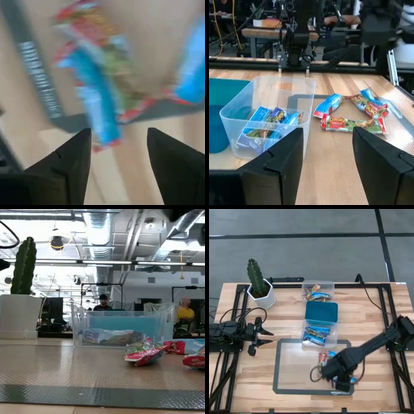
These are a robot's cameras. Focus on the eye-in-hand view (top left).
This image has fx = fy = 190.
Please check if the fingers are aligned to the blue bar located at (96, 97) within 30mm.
Yep.
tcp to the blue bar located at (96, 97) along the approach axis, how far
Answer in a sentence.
The fingertips would draw even with the blue bar located at (96, 97) after a forward move of 87mm.
